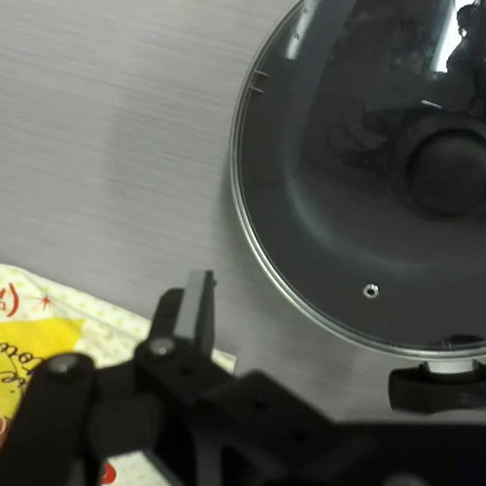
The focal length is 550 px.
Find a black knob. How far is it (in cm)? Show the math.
Pixel: (454, 168)
Opposite edges: (429, 137), (475, 207)
Size in pixels = sqrt((475 - 429)^2 + (207 - 137)^2) = 84 px
Real size ≈ 4.1 cm
Depth = focal length * real size / size in pixels = 550 * 4.1 / 84 = 26.8 cm
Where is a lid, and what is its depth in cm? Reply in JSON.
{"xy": [457, 138], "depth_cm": 26.8}
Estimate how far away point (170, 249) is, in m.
0.48
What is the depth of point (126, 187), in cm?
47.5
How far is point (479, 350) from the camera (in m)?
0.36
